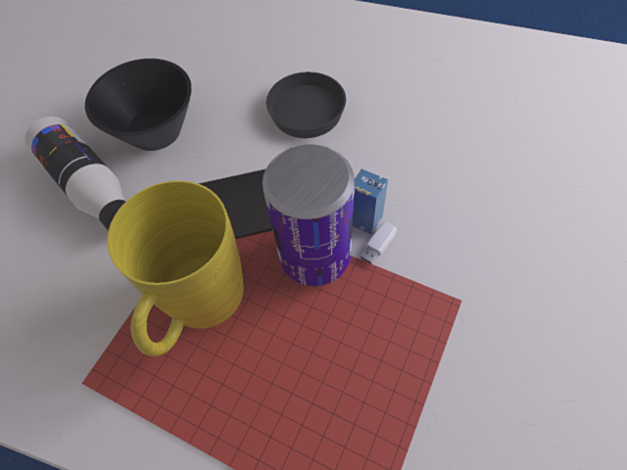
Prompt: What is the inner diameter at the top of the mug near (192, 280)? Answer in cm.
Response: 8.2

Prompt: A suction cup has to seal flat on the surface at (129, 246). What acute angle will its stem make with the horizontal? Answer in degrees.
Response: 2

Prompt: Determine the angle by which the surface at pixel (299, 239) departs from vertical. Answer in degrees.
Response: 0

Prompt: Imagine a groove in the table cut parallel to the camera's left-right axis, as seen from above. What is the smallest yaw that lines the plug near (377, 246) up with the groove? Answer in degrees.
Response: 55

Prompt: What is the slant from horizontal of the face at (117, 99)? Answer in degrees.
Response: 64

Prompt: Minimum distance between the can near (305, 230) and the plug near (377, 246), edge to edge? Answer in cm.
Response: 0.9

